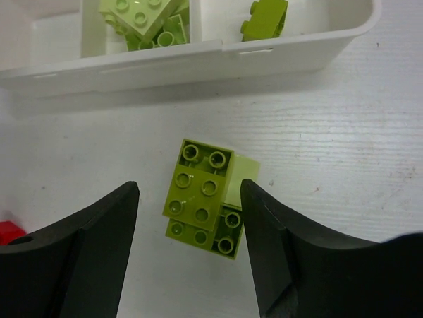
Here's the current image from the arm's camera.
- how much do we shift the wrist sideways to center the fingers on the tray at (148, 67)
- 2.8 centimetres left, more or less.
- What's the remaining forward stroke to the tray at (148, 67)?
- Something like 8.2 centimetres.
